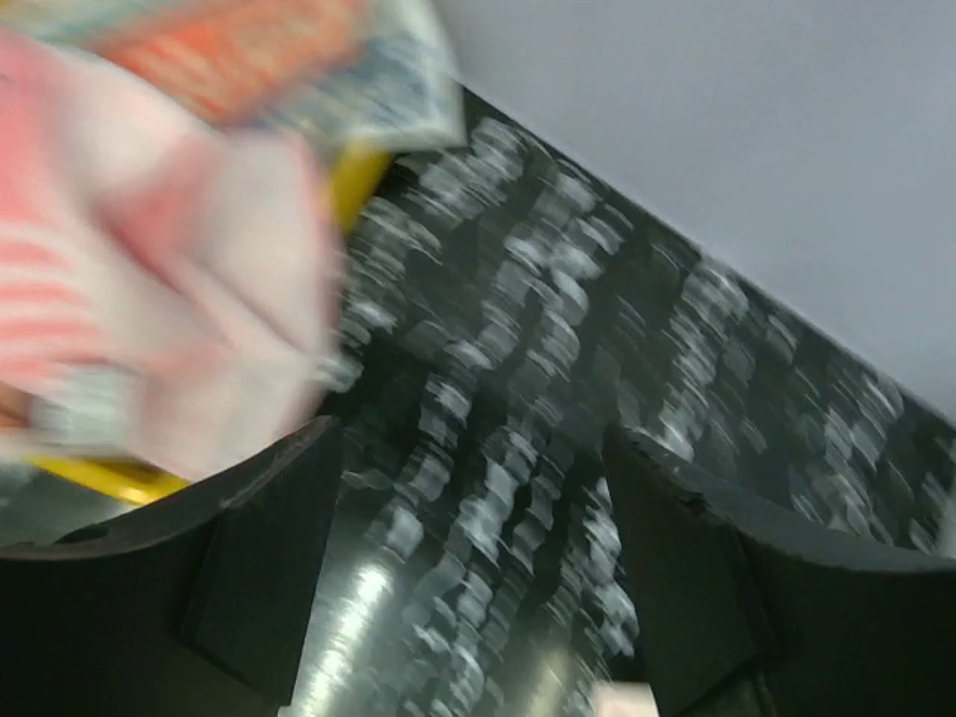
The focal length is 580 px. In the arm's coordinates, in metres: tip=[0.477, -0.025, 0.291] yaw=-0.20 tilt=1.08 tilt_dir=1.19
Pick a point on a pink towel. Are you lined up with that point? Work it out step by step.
Pink towel: pixel (171, 245)
Spot straight below the gripper: (349, 459)
Gap right in the image ≈ -0.105 m
Gap up in the image ≈ 0.100 m
Image right, in the arm's axes = (cos(yaw), sin(yaw)) = (cos(-0.20), sin(-0.20)) = (0.980, -0.199)
Image up, in the arm's axes = (-sin(yaw), cos(yaw)) = (0.199, 0.980)
Move = gap right * image right + gap up * image up = -0.105 * (0.980, -0.199) + 0.100 * (0.199, 0.980) = (-0.083, 0.119) m
Target = tip + move = (0.477, -0.025) + (-0.083, 0.119) = (0.394, 0.094) m
Distance to move = sqrt((-0.083)^2 + 0.119^2) = 0.145 m
Lined up (within 0.02 m)? 0.145 >= 0.02, so no
